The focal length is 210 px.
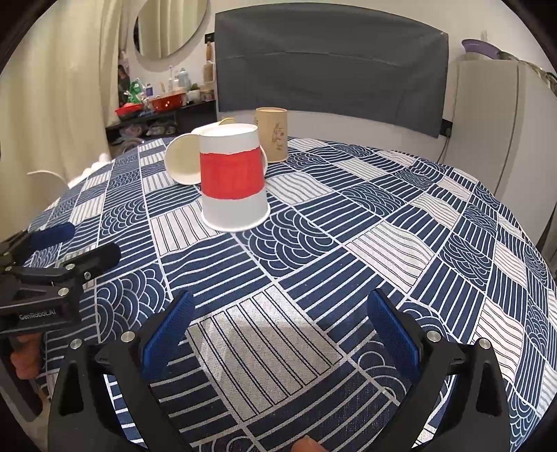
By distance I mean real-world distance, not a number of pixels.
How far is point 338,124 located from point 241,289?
3.187 feet

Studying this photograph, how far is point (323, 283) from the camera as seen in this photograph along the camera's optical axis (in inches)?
6.09

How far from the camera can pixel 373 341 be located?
0.376 ft

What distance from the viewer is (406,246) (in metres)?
0.184

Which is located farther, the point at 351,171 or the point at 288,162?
the point at 288,162

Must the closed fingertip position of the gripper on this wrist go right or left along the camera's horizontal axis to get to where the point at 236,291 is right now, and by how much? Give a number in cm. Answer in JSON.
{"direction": "left", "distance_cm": 3.1}

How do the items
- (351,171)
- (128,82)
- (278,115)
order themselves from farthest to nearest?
(128,82), (351,171), (278,115)

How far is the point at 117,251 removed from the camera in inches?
4.88

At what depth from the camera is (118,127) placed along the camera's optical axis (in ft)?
2.838

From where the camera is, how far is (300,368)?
105 mm

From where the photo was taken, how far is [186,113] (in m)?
0.783

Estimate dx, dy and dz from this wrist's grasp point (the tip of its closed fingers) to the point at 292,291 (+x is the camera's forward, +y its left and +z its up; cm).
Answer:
(2.0, -1.0, -0.6)

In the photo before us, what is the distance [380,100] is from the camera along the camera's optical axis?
2.489 feet

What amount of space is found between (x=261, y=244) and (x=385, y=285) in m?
0.111

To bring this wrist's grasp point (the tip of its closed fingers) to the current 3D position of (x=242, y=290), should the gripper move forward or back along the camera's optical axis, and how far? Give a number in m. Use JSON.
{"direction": "forward", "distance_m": 0.020}

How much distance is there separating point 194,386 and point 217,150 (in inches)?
6.63

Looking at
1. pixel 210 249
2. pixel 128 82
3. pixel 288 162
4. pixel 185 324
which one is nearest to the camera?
pixel 185 324

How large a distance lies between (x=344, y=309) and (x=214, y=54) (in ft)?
3.987

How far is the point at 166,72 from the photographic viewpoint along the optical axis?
841 millimetres

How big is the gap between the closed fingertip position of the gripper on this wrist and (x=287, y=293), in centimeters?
2.1

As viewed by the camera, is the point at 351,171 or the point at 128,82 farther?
the point at 128,82

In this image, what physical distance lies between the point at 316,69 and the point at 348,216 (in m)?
0.888

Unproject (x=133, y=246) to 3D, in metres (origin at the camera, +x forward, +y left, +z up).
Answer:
(0.180, 0.146, -0.015)

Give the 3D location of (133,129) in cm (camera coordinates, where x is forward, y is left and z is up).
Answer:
(86.6, 78.0, 54.9)

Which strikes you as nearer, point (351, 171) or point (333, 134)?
point (351, 171)

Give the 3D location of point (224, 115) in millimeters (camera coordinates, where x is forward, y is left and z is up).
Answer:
(999, 288, 619)

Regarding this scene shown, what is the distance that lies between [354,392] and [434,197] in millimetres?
314
